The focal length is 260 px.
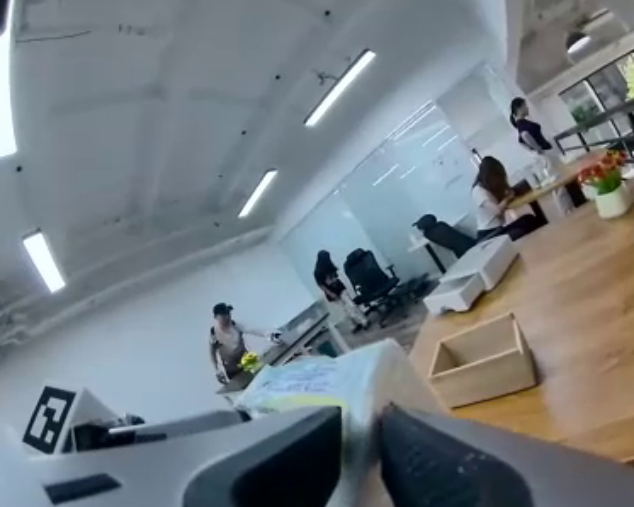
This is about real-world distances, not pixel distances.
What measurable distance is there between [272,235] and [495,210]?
188.63 inches

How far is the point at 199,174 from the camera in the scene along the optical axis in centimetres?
429.1

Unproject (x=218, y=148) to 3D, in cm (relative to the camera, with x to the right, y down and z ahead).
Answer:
(-161.8, -169.4, 401.8)

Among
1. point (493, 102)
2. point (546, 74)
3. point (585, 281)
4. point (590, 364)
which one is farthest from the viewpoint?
point (546, 74)

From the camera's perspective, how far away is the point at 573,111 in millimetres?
3501

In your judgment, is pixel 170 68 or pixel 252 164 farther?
pixel 252 164

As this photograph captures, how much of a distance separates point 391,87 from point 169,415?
19.887 feet

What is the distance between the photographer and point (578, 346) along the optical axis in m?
0.26

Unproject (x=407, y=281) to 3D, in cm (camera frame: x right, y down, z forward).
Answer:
(156.3, 47.9, 423.2)

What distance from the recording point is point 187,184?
432.9 centimetres

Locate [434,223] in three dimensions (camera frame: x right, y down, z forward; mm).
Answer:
(1127, -307, 2311)

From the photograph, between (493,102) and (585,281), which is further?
(493,102)

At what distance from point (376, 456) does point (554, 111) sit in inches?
274.33

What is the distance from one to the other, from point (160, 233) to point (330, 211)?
3118 mm

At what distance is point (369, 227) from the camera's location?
4450mm

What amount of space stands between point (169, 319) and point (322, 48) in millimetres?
4692

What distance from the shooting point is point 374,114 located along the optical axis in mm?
3862

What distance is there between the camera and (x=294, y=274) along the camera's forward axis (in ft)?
18.91

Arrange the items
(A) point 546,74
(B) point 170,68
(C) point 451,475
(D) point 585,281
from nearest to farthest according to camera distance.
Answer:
(C) point 451,475
(D) point 585,281
(B) point 170,68
(A) point 546,74

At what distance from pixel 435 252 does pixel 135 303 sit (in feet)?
15.82

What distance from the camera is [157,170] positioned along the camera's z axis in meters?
3.63

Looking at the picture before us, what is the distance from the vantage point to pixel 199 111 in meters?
3.18

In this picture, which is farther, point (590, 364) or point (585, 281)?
point (585, 281)
